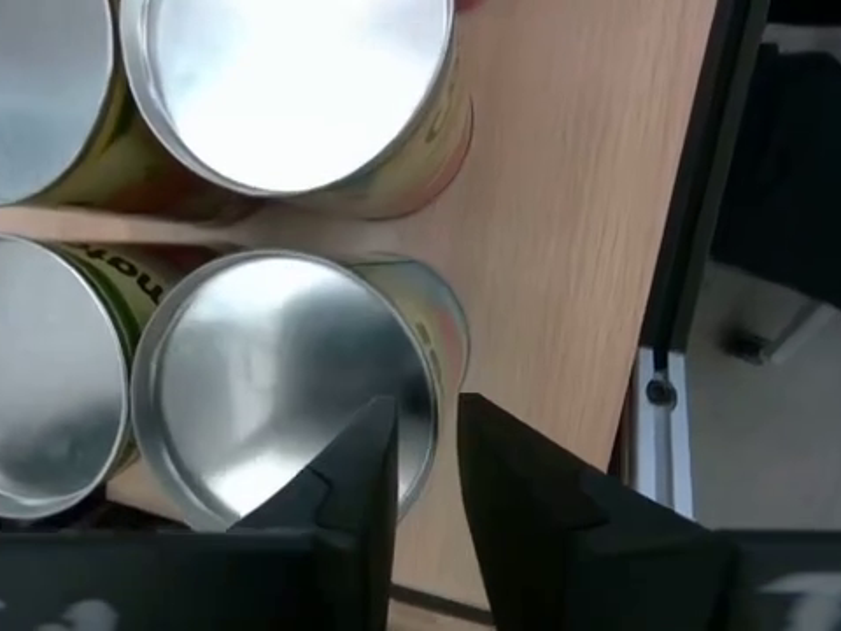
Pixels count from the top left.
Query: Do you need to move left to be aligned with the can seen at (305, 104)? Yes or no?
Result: yes
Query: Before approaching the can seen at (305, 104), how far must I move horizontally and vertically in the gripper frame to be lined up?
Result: You'd move 2.3 centimeters to the left and 5.7 centimeters up.
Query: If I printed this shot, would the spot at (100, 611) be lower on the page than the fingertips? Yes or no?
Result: Yes.
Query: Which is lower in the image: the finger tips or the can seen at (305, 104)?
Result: The finger tips are lower in the image.
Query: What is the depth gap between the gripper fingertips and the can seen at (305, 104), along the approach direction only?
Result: That'd be 1.7 centimeters.
